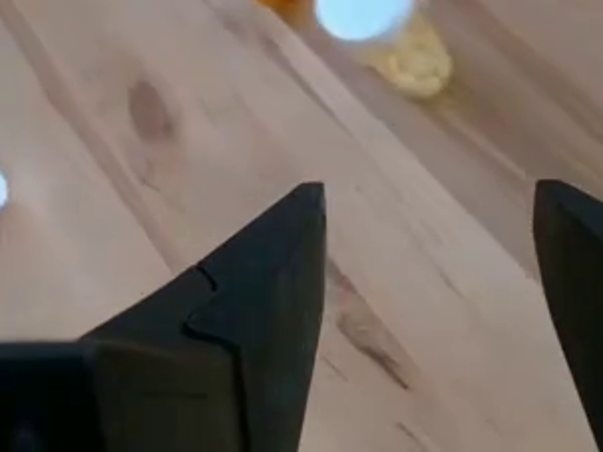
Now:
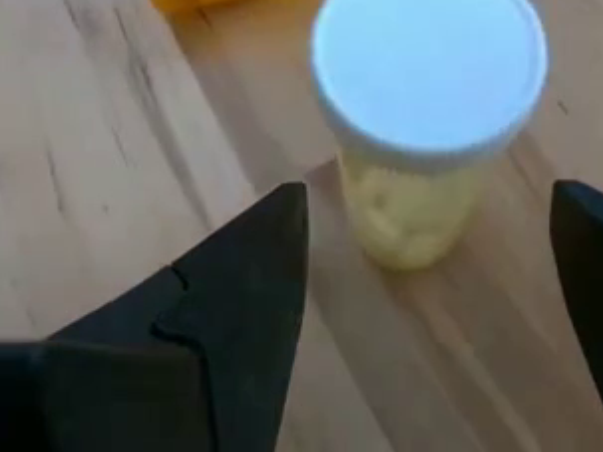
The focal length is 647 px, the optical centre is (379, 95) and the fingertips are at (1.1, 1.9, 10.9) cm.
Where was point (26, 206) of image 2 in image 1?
[241, 131]
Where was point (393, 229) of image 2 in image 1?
[412, 78]
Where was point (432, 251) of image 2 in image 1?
[440, 83]
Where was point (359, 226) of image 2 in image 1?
[396, 85]
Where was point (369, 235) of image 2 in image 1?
[402, 89]
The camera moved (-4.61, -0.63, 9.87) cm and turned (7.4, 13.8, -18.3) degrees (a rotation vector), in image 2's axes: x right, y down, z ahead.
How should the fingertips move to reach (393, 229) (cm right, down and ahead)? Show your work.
In image 1: (412, 78)
Lens distortion: small
With the camera's turn undone = (412, 78) rotated by (-7.4, -13.8, 18.3) degrees = (247, 147)
Shift in x = 247 - 393 = -146 px
Pixels from centre = 247 - 379 = -132 px
Depth = (focal length · move right - pixels from centre · move ahead) / shift = (647 · (-4.61) - (-132) · 9.87) / (-146) = (-2982.67 - (-1302.84)) / (-146) = -1679.83 / (-146) = 11.5 cm
Right of the camera = (x - centre x) · depth / focal length = (393 - 379) · 11.5 / 647 = 0.2 cm
Down from the camera = (y - centre y) · depth / focal length = (229 - 95) · 11.5 / 647 = 2.4 cm
From the fingertips = (right, down, depth) - fingertips = (0.2, 2.4, 11.5) - (1.1, 1.9, 10.9) = (-0.9, 0.5, 0.6) cm
Between the fingers? yes
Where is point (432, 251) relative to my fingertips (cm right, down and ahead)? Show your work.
In image 1: (440, 83)
Lens distortion: small
With the camera's turn undone = (440, 83) rotated by (-7.4, -13.8, 18.3) degrees = (273, 161)
Shift in x = 273 - 432 = -159 px
Pixels from centre = 273 - 379 = -106 px
Depth = (focal length · move right - pixels from centre · move ahead) / shift = (647 · (-4.61) - (-106) · 9.87) / (-159) = (-2982.67 - (-1046.22)) / (-159) = -1936.45 / (-159) = 12.2 cm
Right of the camera = (x - centre x) · depth / focal length = (432 - 379) · 12.2 / 647 = 1.0 cm
Down from the camera = (y - centre y) · depth / focal length = (251 - 95) · 12.2 / 647 = 2.9 cm
From the fingertips = (right, down, depth) - fingertips = (1.0, 2.9, 12.2) - (1.1, 1.9, 10.9) = (-0.1, 1.0, 1.3) cm
Between the fingers? maybe
